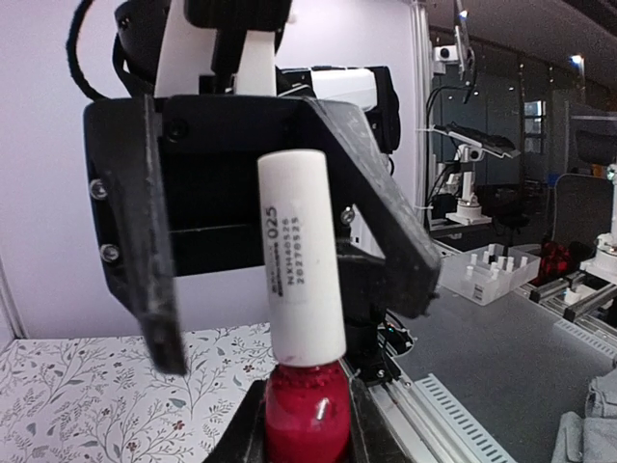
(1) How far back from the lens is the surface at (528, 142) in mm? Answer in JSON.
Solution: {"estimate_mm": 3642}
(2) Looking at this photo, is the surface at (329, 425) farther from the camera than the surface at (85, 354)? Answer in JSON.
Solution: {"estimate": false}
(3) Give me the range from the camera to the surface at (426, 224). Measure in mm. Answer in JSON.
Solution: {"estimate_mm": 758}
